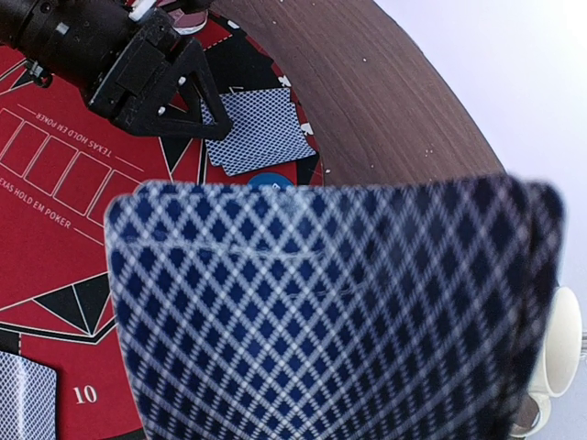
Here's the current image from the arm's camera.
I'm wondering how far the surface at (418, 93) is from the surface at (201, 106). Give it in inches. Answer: 11.5 in
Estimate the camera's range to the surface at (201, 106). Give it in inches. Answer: 9.3 in
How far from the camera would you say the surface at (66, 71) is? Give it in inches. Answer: 5.0 in
